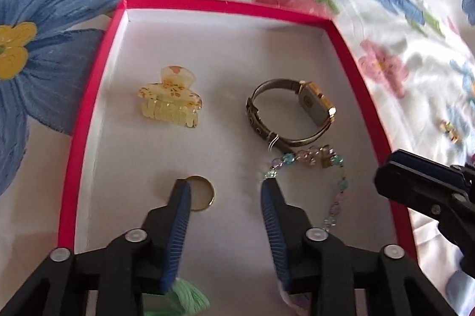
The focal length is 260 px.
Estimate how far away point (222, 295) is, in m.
0.128
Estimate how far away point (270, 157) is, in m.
0.182
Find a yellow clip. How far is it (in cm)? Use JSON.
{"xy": [170, 102], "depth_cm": 16.6}
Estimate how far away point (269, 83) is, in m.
0.205
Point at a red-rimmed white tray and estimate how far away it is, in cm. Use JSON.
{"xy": [126, 161], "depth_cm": 16.2}
